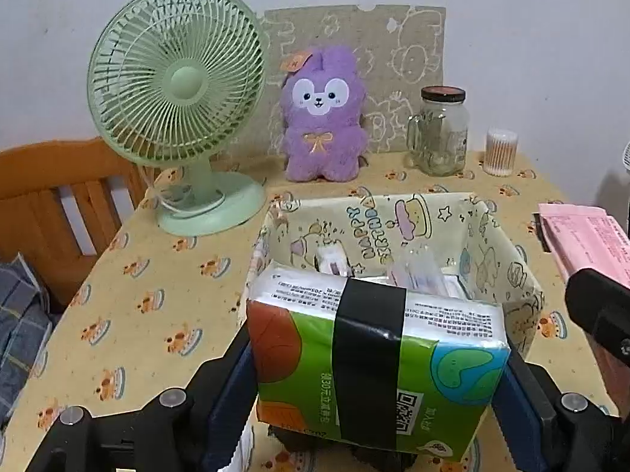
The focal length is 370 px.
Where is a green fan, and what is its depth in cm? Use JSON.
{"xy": [176, 66], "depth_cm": 32.4}
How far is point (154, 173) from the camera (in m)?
0.646
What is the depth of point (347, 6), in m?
0.556
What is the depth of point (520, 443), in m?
0.071
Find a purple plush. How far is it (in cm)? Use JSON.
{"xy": [324, 95], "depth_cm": 55.6}
